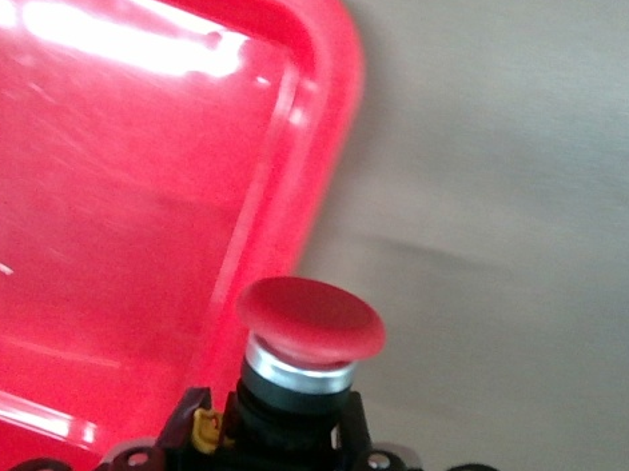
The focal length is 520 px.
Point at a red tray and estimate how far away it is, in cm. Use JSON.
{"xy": [115, 98], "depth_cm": 21.0}
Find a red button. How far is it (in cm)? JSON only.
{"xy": [317, 324], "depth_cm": 12.9}
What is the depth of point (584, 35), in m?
0.196
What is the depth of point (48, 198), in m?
0.224
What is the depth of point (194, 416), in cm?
14.2
